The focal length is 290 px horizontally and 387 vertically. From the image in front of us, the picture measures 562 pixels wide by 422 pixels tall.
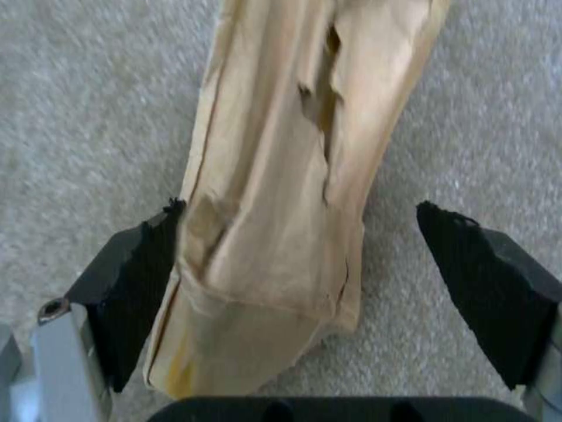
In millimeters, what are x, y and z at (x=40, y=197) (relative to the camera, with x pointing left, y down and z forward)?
(109, -4, 127)

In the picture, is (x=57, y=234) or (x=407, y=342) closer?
(x=57, y=234)

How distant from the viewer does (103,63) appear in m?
0.13

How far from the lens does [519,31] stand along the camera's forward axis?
16.1 cm

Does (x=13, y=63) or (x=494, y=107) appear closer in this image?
(x=13, y=63)

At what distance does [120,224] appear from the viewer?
0.13m

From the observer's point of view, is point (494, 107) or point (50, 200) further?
point (494, 107)

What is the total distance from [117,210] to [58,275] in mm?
32

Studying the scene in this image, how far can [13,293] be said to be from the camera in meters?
0.12

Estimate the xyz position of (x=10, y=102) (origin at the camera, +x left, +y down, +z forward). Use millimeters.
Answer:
(124, -37, 130)

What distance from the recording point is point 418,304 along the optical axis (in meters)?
0.15

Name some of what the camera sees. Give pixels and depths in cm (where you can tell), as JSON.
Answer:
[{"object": "carpet", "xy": [76, 105], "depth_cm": 13.2}, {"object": "paper bag", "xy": [275, 205]}]

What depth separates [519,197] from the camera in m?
0.15

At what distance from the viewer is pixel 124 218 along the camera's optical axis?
130 millimetres

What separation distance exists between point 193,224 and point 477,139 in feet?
0.49

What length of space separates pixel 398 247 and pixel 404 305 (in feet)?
0.08

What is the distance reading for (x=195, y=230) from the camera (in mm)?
116

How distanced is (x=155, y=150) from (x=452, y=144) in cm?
15.6
